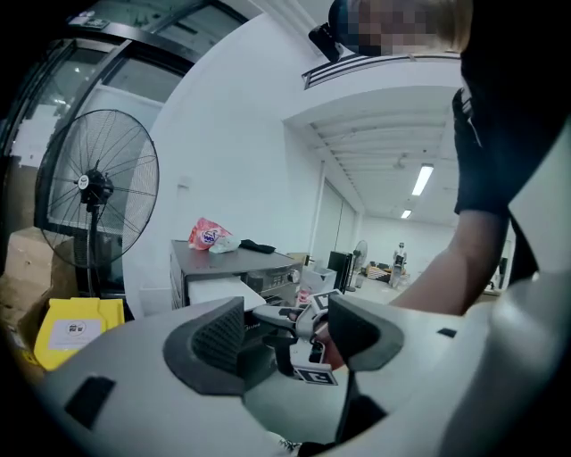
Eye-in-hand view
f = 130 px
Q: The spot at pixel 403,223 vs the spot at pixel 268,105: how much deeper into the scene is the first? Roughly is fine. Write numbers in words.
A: Two hundred eighty-seven centimetres.
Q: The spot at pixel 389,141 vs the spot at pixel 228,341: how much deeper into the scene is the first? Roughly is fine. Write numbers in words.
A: One hundred fifty centimetres.
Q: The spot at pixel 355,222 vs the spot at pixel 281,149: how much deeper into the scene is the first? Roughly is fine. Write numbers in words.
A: Three hundred thirty-four centimetres.
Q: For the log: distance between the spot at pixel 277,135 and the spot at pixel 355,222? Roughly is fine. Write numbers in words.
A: Four hundred fifty-three centimetres.
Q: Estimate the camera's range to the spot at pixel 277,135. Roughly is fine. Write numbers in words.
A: One hundred forty-eight centimetres.
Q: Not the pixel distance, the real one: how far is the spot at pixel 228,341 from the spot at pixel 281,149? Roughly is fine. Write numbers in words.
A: One hundred eighty-five centimetres.
